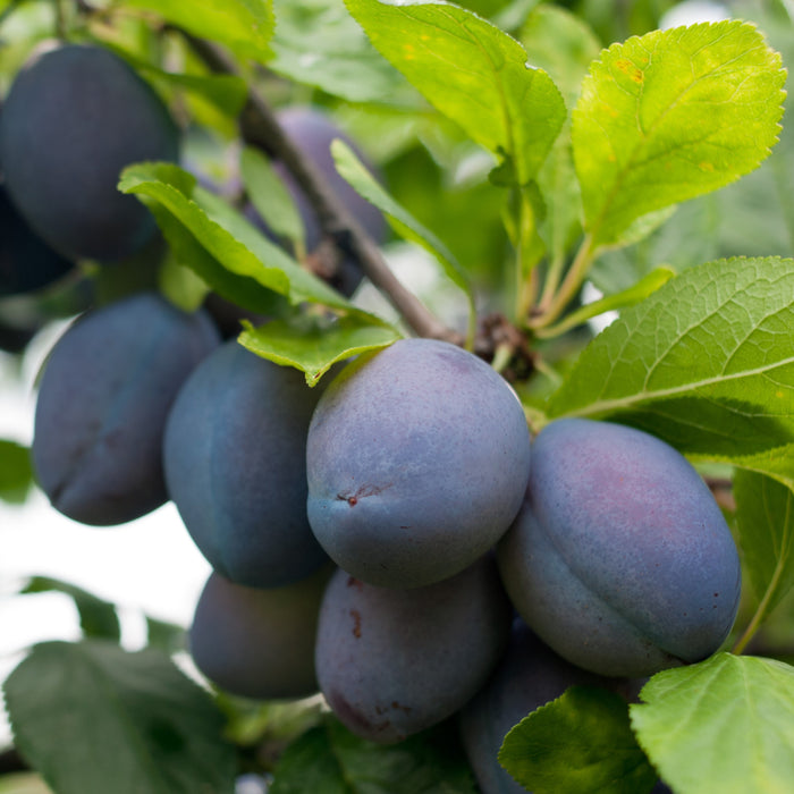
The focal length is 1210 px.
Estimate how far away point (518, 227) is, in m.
0.243
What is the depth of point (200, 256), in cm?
22.4
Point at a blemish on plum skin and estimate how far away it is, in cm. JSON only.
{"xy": [362, 493], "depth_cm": 19.0}
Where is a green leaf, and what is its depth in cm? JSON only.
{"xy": [226, 241], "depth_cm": 21.5}
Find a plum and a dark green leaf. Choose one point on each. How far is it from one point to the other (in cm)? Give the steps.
Plum: at (619, 552), depth ≈ 19.6 cm
Dark green leaf: at (402, 218), depth ≈ 22.5 cm
Gap across the image ≈ 6.8 cm
Depth gap = 22.5 - 19.6 = 2.9 cm
Distance = sqrt(gap across the image^2 + depth gap^2) = sqrt(6.8^2 + 2.9^2) = 7.4 cm
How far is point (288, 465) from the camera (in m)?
0.219
